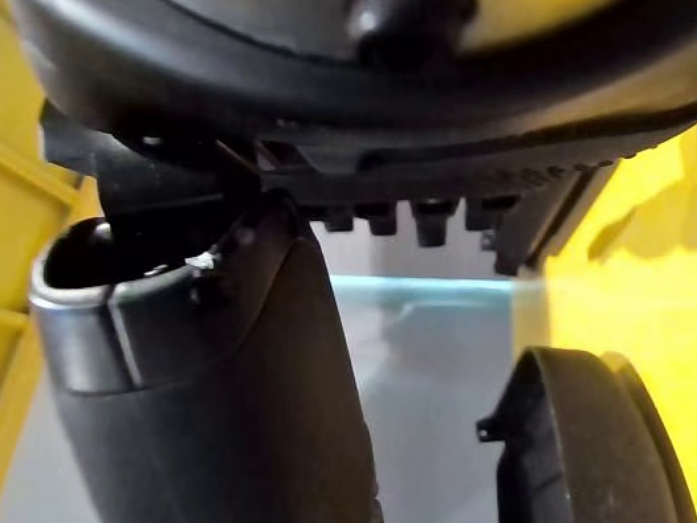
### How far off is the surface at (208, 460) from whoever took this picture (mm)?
61 mm

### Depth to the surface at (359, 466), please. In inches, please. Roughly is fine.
3 in

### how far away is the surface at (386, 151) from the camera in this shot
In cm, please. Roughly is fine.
7 cm

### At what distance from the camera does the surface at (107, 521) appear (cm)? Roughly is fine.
7 cm

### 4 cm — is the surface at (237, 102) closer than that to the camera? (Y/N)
N

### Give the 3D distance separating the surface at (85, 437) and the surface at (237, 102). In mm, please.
54 mm

